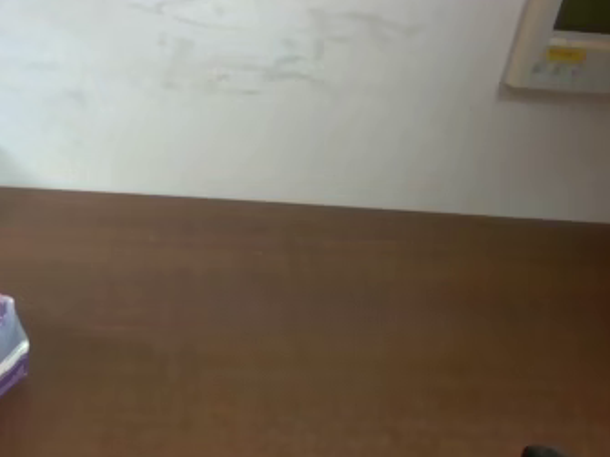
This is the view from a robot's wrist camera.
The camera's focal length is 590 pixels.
What depth would a depth sensor at the camera report for the spot at pixel 217,130?
a. 38.0 cm
b. 94.3 cm
c. 59.8 cm
d. 148.5 cm
Answer:
c. 59.8 cm
whether the spot at pixel 410,436 is farther from the viewer than the spot at pixel 383,226
a. Yes
b. No
Answer:
b. No
depth of the spot at pixel 166,39
a. 25.3 cm
b. 55.1 cm
Answer:
b. 55.1 cm
How far from the camera would you say the spot at pixel 175,259 is?
a. 28.1 cm
b. 50.2 cm
c. 89.8 cm
Answer:
b. 50.2 cm
How far does the spot at pixel 532,2 lie from the point of view of this shot?
a. 59.5 cm
b. 104.7 cm
Answer:
a. 59.5 cm
The spot at pixel 137,210 is less than 34 cm from camera, true?
a. No
b. Yes
Answer:
a. No
